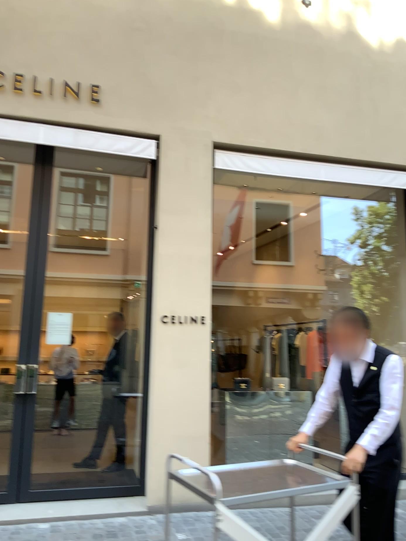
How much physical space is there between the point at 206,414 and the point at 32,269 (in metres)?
2.12

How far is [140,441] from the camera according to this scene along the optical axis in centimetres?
426

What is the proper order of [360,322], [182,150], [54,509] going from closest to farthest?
[360,322] → [54,509] → [182,150]

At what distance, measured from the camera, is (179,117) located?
193 inches

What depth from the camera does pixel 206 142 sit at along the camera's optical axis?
4.86 m

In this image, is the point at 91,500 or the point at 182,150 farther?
the point at 182,150

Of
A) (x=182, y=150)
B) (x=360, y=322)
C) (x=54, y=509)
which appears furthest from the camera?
(x=182, y=150)

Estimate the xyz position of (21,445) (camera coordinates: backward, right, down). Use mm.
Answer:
(-4140, -1594, 1539)

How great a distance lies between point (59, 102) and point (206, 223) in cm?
188

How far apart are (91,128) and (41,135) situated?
467 mm

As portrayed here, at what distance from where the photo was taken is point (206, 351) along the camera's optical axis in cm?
450

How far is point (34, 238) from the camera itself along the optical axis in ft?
14.8

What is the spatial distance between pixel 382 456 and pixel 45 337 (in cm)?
313

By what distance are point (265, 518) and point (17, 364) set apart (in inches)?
100

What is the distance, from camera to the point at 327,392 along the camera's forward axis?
292 cm

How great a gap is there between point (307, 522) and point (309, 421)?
1426 millimetres

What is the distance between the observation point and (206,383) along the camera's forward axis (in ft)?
14.6

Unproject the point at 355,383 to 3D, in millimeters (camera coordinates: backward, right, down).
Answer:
(-2754, 901, 668)

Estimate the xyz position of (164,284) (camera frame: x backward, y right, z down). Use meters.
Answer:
(-4.48, -0.37, 0.14)

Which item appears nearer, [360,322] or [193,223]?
[360,322]

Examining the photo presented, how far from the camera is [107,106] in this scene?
473 centimetres

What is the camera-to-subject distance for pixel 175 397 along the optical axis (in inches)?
170

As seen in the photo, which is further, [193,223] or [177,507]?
[193,223]
